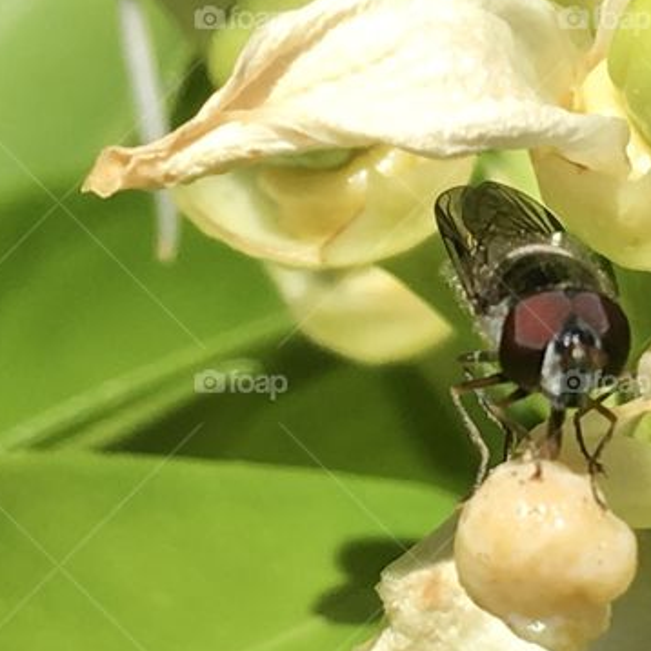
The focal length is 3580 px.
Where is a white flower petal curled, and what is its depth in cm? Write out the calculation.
Position in the image: (384, 82)
Endpoints: (104, 151), (580, 50)
Apparent size = √((580 - 104)² + (151 - 50)²) = 487 px
Physical size ≈ 1.0 cm
Distance = focal length × physical size / apparent size = 3580 × 1.0 / 487 = 7.4 cm
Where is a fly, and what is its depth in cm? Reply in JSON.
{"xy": [531, 317], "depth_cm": 8.0}
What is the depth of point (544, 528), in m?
0.074
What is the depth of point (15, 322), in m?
0.101
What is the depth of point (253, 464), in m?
0.093
